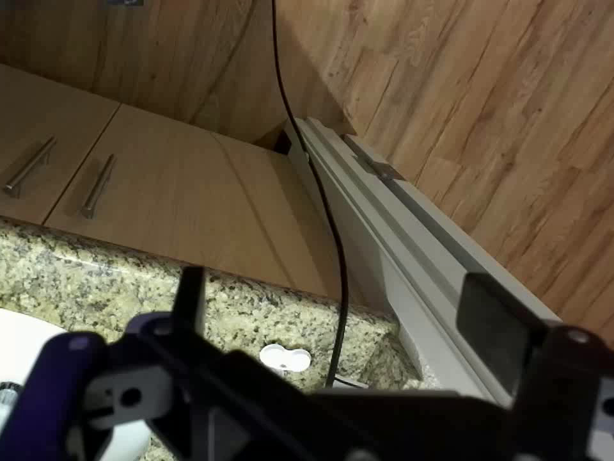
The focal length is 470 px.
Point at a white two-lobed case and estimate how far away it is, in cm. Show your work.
Pixel: (285, 358)
Edge pixels: (258, 355), (310, 365)
Apparent size = sqrt((310 - 258)^2 + (365 - 355)^2) = 53 px
Real size ≈ 6.6 cm
Distance = focal length * real size / apparent size = 470 * 6.6 / 53 = 58.5 cm
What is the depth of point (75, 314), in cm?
52.7
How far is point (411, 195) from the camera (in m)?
0.92
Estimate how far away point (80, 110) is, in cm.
100.1
